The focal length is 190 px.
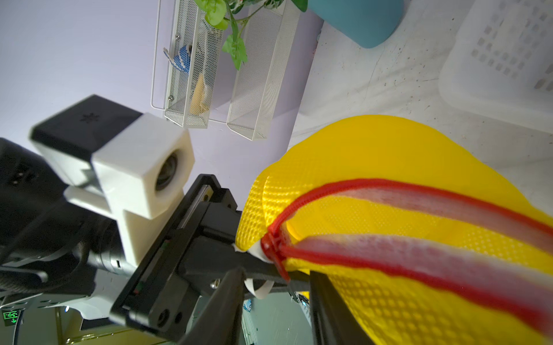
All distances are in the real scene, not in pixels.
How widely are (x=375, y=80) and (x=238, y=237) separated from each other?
1.441ft

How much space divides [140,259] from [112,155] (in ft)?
0.26

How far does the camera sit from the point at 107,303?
26.8 centimetres

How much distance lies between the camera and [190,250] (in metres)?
0.12

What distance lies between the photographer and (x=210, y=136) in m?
0.63

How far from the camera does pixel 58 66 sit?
1.433 ft

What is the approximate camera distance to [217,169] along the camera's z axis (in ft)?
2.23

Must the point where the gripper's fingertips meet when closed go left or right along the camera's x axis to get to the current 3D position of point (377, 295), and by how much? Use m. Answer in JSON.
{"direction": "right", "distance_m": 0.037}

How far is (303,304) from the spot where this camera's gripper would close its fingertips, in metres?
0.55

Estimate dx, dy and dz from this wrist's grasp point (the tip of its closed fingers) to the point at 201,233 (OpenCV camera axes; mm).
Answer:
(-51, -8, 39)

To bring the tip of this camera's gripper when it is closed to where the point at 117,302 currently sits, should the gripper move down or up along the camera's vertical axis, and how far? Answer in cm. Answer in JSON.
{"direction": "down", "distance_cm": 1.9}

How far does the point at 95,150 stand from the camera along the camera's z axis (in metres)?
0.07

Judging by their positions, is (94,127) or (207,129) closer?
(94,127)

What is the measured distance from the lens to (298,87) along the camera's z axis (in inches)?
26.35

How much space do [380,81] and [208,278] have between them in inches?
17.96

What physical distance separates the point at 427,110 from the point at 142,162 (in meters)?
0.41

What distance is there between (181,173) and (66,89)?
0.60m

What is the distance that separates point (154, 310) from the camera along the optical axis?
4.06 inches

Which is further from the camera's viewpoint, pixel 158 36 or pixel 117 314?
pixel 158 36

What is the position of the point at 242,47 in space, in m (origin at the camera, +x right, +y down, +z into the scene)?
(-0.055, -0.205, 0.352)

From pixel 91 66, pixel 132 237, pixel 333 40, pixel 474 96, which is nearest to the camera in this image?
pixel 132 237

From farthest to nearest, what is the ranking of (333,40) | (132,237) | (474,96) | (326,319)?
(333,40) → (474,96) → (132,237) → (326,319)

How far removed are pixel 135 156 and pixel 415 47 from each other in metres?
0.46

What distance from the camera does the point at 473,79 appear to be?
214 millimetres

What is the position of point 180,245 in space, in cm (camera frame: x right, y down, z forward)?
(-6.0, 4.6, 12.4)

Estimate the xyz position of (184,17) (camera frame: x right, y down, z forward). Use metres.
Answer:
(-0.217, -0.345, 0.472)
